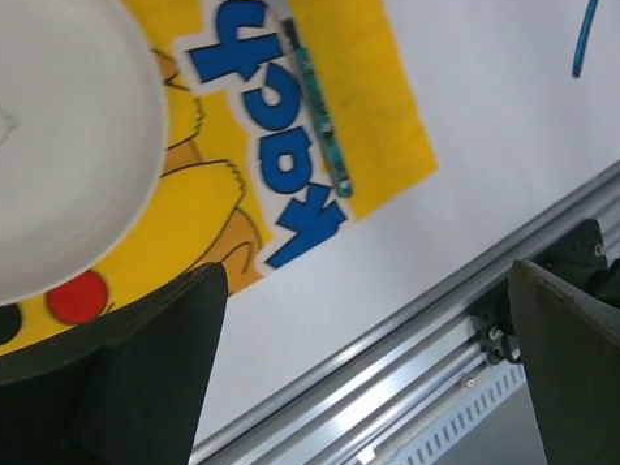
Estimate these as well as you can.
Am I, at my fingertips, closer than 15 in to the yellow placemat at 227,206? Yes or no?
Yes.
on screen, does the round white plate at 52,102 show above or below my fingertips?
In the picture, the round white plate at 52,102 is above the fingertips.
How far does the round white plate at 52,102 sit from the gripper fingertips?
About 0.236 m straight-line.
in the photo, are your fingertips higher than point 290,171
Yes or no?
No.
